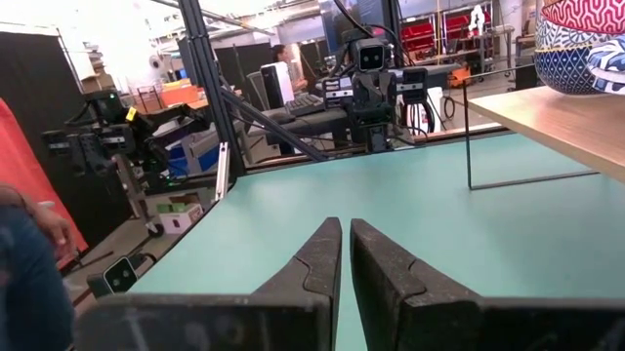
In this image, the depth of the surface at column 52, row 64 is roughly 283.9 cm.
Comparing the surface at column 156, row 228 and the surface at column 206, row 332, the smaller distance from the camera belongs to the surface at column 206, row 332.
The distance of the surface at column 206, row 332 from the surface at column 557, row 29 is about 45.2 cm.
